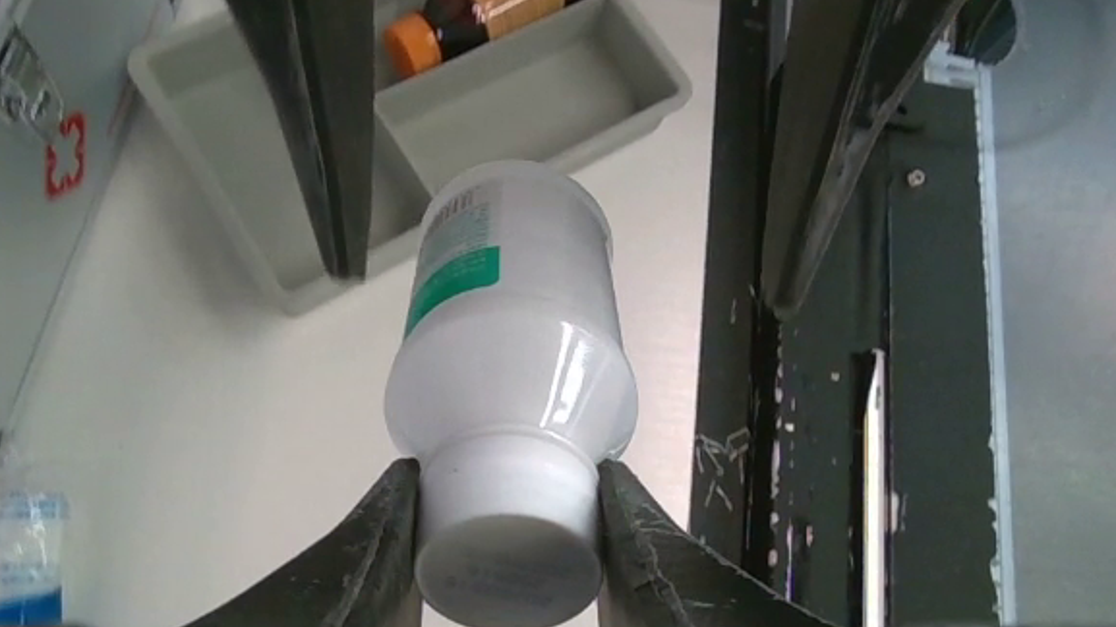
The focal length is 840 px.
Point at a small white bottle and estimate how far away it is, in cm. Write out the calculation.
Location: (513, 386)
Opposite edges: (392, 371), (634, 423)
Apparent size = √((634 − 392)² + (423 − 371)²) = 248 px
True size ≈ 4.4 cm
Depth = focal length × true size / apparent size = 840 × 4.4 / 248 = 14.9 cm
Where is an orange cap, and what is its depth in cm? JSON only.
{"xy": [411, 37], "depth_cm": 39.8}
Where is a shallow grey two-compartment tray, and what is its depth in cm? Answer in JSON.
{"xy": [569, 86], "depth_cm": 44.3}
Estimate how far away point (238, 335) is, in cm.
38.3
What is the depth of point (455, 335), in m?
0.14
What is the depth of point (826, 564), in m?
0.40
